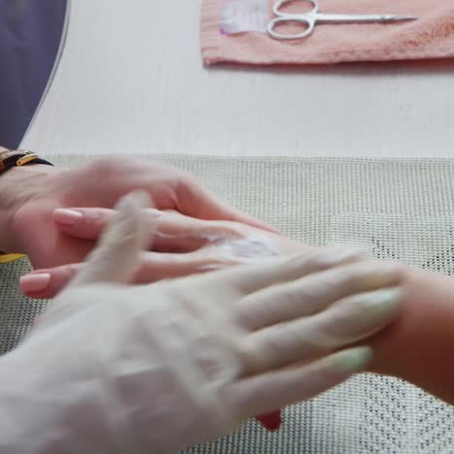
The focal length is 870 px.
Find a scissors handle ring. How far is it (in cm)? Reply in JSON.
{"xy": [290, 19], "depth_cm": 50.6}
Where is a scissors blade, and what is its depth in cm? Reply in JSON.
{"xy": [363, 18], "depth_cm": 49.8}
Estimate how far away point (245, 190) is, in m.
0.443
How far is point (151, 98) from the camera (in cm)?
50.0
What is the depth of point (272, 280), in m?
0.315
